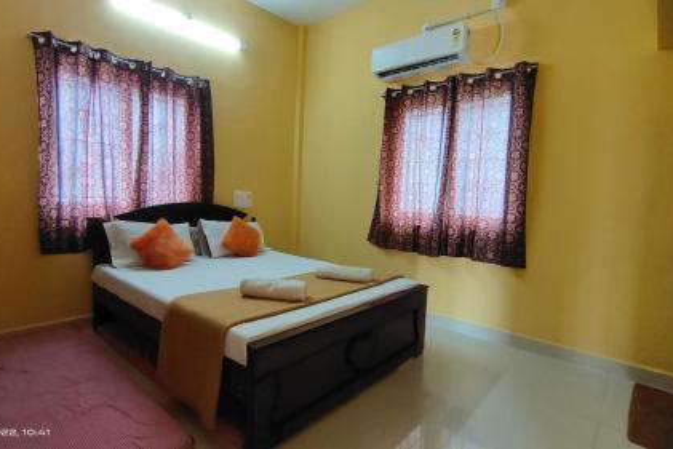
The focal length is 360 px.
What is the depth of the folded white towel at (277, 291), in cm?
190.4
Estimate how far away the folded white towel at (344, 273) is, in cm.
239.6
